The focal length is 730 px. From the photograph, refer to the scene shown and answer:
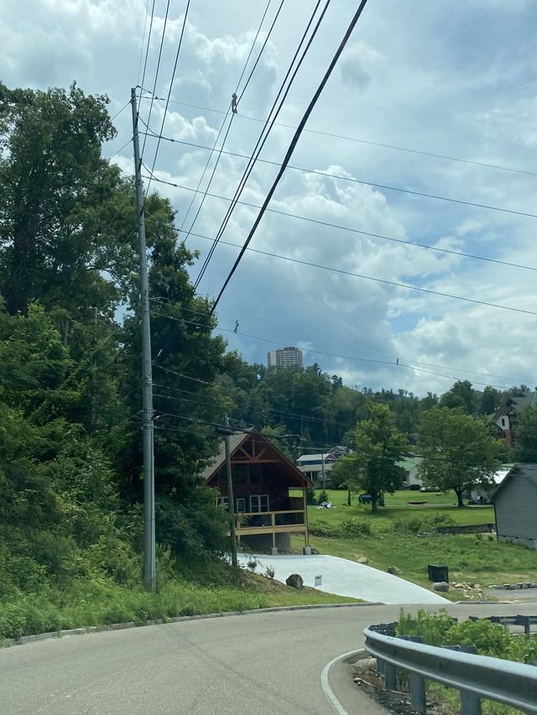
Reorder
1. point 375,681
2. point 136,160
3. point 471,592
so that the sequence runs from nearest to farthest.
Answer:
1. point 375,681
2. point 136,160
3. point 471,592

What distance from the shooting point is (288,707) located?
767 centimetres

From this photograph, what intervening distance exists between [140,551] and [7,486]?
6.98 m

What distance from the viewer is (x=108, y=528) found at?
2492cm

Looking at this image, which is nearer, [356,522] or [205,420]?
[205,420]

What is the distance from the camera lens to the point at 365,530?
61.1 m

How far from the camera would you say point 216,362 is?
110 feet

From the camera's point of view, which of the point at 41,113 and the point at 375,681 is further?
the point at 41,113

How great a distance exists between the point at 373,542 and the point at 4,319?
4029 cm

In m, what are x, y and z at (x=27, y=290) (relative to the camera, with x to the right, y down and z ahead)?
(-12.58, -3.48, 37.94)

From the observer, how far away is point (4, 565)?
1773 cm

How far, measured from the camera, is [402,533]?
211 ft

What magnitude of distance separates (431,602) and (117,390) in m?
17.5

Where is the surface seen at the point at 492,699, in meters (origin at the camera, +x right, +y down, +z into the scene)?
(1.73, 2.63, 5.59)

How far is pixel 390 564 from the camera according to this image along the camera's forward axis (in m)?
47.4

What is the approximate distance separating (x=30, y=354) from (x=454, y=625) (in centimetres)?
2044

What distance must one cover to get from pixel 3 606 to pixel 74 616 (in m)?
1.77

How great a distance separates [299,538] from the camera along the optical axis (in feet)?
179

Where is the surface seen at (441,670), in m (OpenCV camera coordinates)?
(1.61, 2.90, 6.74)

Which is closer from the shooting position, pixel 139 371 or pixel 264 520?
pixel 139 371

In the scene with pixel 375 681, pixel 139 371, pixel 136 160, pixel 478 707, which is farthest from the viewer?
pixel 139 371

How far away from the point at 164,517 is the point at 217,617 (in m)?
8.65

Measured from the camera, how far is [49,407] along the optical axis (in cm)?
2944
